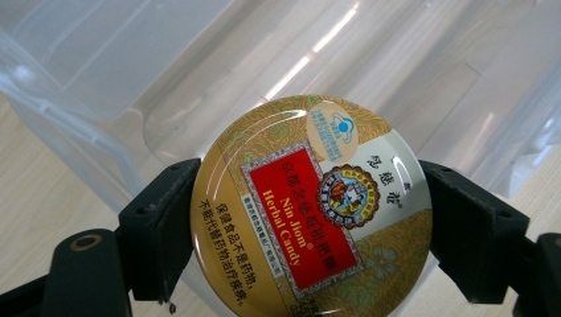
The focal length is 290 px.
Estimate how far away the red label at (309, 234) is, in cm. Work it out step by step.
True span ≈ 3.4 cm
Edge pixels: (276, 160), (328, 277)
Span in the image = √((328 - 276)² + (277 - 160)²) = 128 px
Depth = focal length · true span / span in the image = 290 · 3.4 / 128 = 7.7 cm
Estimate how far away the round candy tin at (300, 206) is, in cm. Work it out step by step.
True span ≈ 6.7 cm
Edge pixels: (192, 206), (430, 206)
Span in the image = 430 - 192 = 238 px
Depth = focal length · true span / span in the image = 290 · 6.7 / 238 = 8.2 cm
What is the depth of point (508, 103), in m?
0.218
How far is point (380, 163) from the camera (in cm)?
8.0
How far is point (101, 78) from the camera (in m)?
0.226
